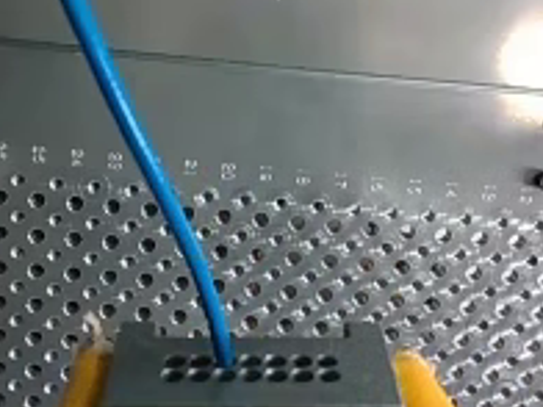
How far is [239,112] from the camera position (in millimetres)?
435

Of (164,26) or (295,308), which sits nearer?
(164,26)

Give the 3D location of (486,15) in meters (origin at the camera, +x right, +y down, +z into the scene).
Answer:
(0.107, -0.094, 0.429)

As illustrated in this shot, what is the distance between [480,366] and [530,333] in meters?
0.03

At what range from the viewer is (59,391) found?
1.535 feet

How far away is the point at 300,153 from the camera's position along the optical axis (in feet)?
1.45

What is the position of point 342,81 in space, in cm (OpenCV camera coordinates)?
(3.6, -6.2, 43.3)

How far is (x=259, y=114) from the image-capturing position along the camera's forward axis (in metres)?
0.44

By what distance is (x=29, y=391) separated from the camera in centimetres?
46.7

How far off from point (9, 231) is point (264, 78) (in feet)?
0.52

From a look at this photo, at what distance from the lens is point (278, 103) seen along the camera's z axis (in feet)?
1.43

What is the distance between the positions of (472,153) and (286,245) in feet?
0.36

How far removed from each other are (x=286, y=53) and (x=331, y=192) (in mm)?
76

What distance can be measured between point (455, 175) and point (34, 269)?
0.768 ft

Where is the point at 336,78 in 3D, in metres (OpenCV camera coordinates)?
(0.033, -0.064, 0.433)

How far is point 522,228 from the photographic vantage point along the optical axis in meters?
0.46

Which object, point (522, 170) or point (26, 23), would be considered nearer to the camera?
point (26, 23)

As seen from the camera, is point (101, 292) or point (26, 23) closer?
point (26, 23)

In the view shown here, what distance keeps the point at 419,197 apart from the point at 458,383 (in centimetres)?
11.3

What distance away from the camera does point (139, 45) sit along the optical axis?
0.42 metres

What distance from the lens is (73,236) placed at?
0.45 metres
